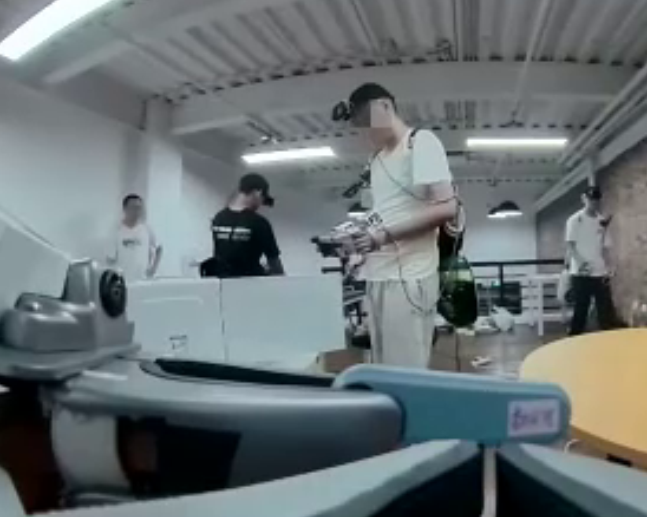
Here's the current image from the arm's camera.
Between the surface at [513, 36] and the surface at [582, 185], the one that comes first in depth is the surface at [513, 36].
Between the surface at [272, 20] and the surface at [499, 319], the one that comes first in depth is the surface at [272, 20].
Between the surface at [329, 55] and the surface at [166, 364], the one that comes first in depth is the surface at [166, 364].
The camera is separated from the surface at [518, 62] by 2.8m.
Measured in 3D, the distance from the surface at [513, 36] to the surface at [329, 55] is 1.7m.
Taking depth into account, the surface at [518, 62] and the surface at [499, 319] are 3.2m apart.
